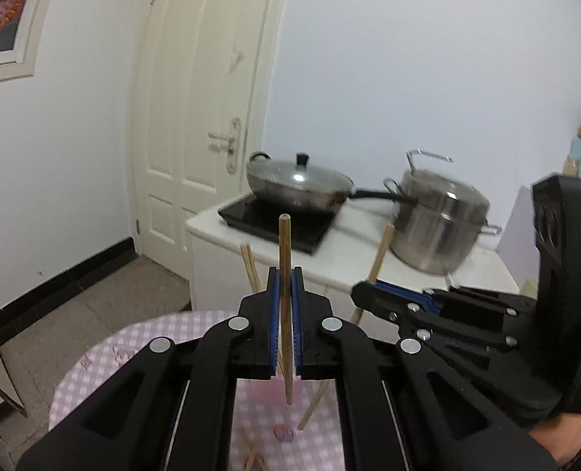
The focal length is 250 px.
Does the spot at pixel [433, 335] sit beyond the 20 cm mark from the camera? Answer: No.
Find a steel pot and give the pixel. (Use 'n/a' if it's out of view.) Answer: [439, 224]
Depth reading at the wooden chopstick at [284, 246] in centimeters? (Use 'n/a' if it's out of view.) Answer: 13.5 cm.
Which is nearer in depth, the spot at pixel [332, 293] or the white door at [202, 102]? (Use 'n/a' if it's out of view.) Answer: The spot at pixel [332, 293].
Depth-wise, the white counter at [356, 262] or the spot at pixel [83, 245]: which comes first? (Use 'n/a' if it's out of view.) Answer: The white counter at [356, 262].
